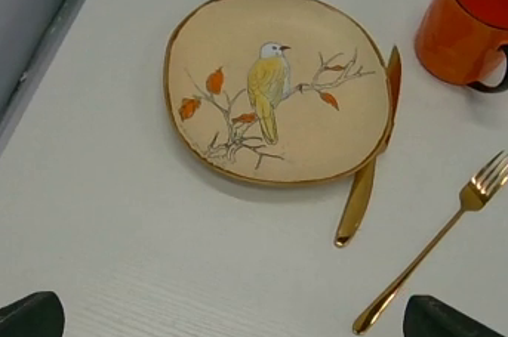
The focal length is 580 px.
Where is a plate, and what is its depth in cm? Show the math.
Location: (276, 77)
Opposite edges: (165, 87), (387, 87)
Span in pixels = 387 − 165 = 222 px
Real span ≈ 19.2 cm
Depth = focal length × real span / span in pixels = 580 × 19.2 / 222 = 50.2 cm
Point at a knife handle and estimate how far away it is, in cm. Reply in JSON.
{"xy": [357, 200], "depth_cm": 48.2}
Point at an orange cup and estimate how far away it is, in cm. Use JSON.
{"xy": [489, 0], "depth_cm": 51.2}
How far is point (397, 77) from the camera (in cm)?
53.4
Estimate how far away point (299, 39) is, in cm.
52.3
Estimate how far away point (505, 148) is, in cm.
52.1
